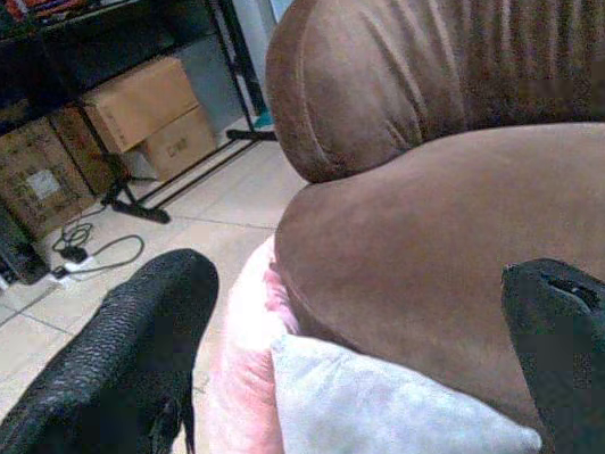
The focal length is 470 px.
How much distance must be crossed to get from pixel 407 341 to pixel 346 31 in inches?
18.96

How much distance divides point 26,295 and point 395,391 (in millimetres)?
1477

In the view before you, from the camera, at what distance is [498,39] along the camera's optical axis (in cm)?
71.1

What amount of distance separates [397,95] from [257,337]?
441 mm

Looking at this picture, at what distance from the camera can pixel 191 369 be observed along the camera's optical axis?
0.085m

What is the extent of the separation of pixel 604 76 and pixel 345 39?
38.2 cm

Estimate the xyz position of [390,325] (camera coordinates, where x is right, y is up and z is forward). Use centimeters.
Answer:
(9.2, -10.4, 47.6)

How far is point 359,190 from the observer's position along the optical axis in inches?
26.61

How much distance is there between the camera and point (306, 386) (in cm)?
44.6

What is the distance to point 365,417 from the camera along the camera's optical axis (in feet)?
1.291

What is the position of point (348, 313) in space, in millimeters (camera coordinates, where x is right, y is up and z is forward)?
(52, -97, 515)

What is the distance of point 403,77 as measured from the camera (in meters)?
0.748

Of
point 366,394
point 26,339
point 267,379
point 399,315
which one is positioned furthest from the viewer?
point 26,339

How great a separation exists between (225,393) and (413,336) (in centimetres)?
36.0

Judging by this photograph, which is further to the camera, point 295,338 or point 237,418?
point 237,418

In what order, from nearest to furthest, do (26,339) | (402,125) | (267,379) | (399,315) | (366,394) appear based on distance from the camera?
(366,394), (399,315), (267,379), (402,125), (26,339)

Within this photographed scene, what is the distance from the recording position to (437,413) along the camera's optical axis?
369 mm

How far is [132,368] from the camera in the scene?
0.065m

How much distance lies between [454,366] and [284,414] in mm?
174

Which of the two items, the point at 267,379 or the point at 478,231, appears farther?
the point at 267,379

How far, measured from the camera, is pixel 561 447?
0.247ft

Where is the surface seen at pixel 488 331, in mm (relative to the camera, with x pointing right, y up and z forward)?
(173, -98, 420)

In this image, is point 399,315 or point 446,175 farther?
point 446,175
